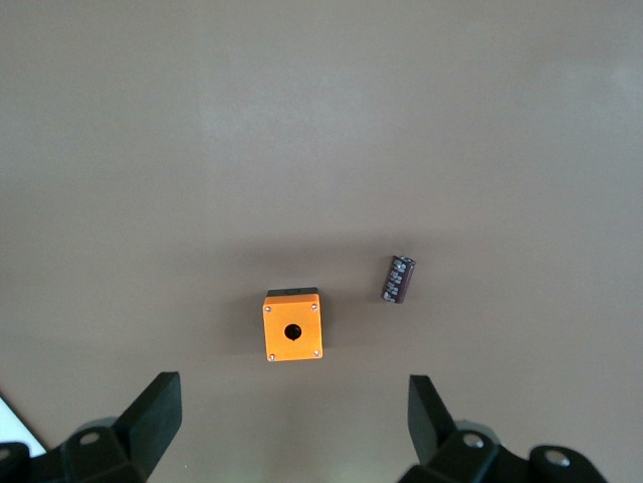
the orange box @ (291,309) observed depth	49 cm.
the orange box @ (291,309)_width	7 cm.
